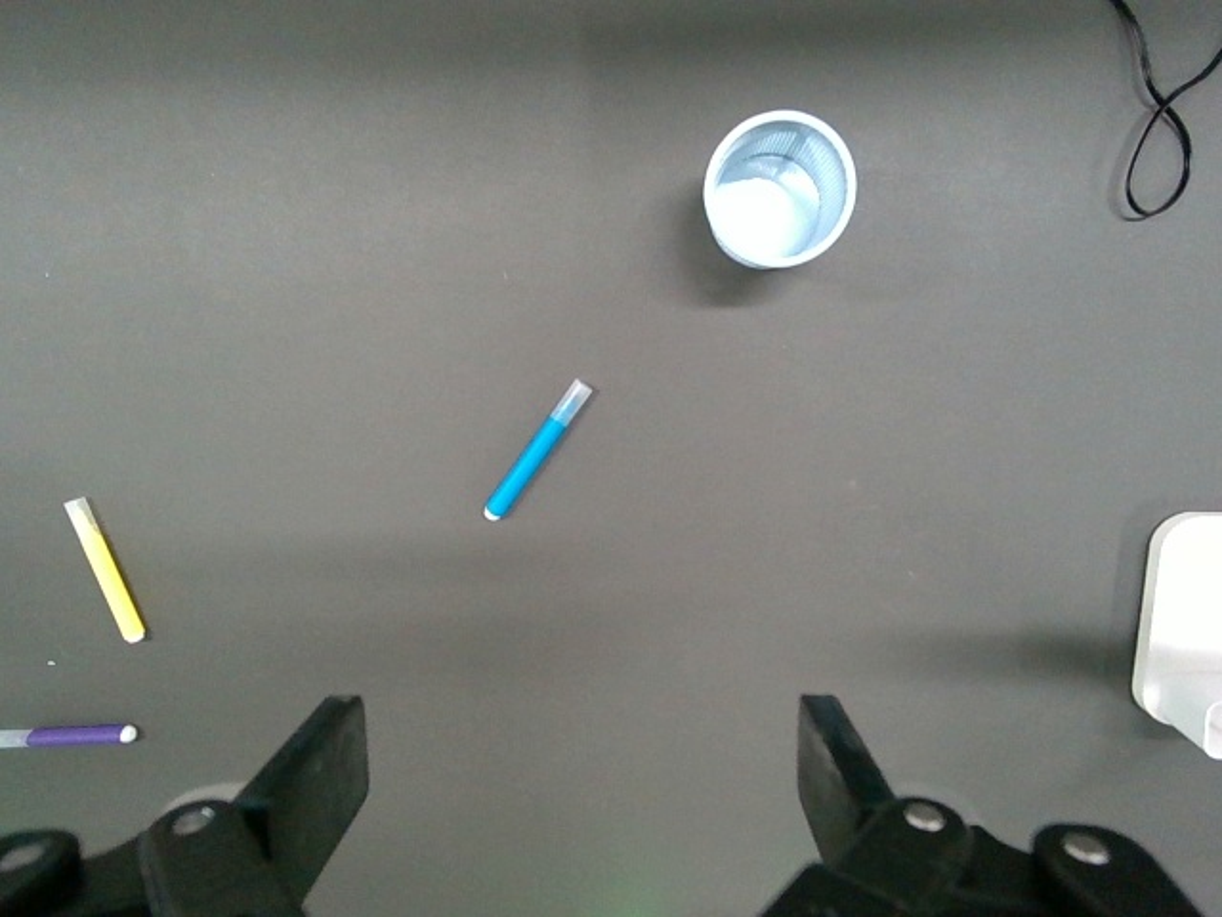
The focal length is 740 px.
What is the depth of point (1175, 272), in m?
0.519
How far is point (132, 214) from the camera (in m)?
0.576
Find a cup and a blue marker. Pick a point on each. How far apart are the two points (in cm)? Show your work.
Cup: at (783, 176), depth ~ 50.5 cm
Blue marker: at (562, 415), depth ~ 56.5 cm
Difference in the image plane ~ 22.4 cm
Depth difference = 56.5 - 50.5 = 6.0 cm
Straight-line distance = sqrt(difference in the image plane**2 + depth difference**2) = sqrt(22.4**2 + 6.0**2) = 23.2 cm
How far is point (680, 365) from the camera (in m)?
0.561
